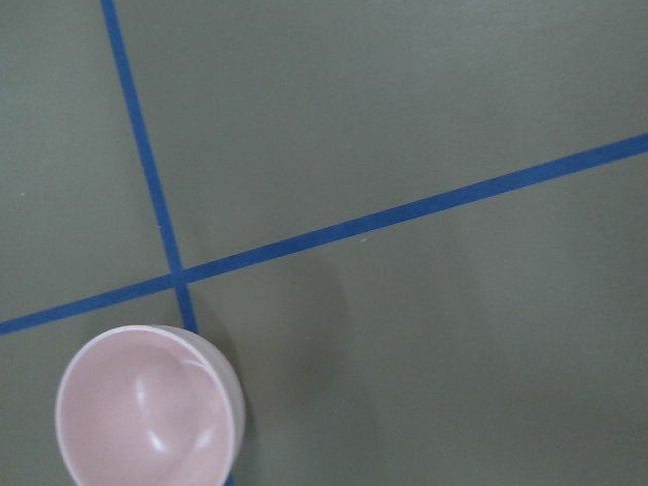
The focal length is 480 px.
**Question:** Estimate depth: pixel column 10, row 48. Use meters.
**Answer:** about 0.366 m

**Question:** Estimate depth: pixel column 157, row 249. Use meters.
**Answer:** about 0.342 m

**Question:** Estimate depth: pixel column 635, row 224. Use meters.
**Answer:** about 0.267 m

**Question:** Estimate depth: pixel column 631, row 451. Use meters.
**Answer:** about 0.272 m

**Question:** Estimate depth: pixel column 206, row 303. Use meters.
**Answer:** about 0.334 m

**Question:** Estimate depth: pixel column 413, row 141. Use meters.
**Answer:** about 0.295 m

